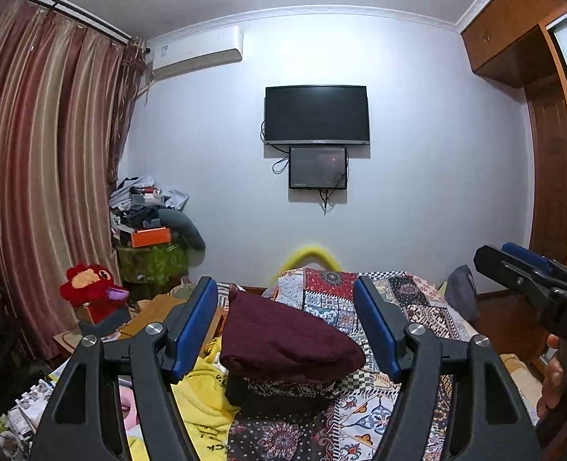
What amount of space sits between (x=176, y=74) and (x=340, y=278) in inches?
79.11

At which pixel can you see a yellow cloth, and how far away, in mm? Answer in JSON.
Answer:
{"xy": [206, 394], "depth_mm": 445}

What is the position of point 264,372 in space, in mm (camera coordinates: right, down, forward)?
(-34, 251, 375)

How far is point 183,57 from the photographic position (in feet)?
4.724

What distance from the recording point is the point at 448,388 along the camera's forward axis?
0.391 meters

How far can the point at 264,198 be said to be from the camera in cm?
171.7

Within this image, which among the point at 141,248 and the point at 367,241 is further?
the point at 367,241

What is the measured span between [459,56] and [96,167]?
119.89 inches

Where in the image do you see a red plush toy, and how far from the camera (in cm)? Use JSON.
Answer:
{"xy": [87, 284], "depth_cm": 79.3}

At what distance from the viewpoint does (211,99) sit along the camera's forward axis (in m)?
1.620

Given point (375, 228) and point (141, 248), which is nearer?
point (141, 248)

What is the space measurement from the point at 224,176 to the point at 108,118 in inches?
44.42

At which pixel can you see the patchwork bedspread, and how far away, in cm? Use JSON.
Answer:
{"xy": [411, 303], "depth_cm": 80.1}

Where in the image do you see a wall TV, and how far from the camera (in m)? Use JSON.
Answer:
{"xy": [316, 116], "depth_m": 1.485}

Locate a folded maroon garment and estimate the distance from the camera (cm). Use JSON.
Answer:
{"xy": [289, 339], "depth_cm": 42.5}

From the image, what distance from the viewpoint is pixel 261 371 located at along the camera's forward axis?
374 millimetres

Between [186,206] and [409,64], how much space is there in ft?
6.882

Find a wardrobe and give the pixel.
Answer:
(553,153)

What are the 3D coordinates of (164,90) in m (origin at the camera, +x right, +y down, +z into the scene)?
(-1.030, -1.185, 1.651)

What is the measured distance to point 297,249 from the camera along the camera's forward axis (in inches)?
69.06

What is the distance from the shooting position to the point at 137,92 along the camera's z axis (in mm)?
1622

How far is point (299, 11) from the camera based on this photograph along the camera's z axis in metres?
1.354
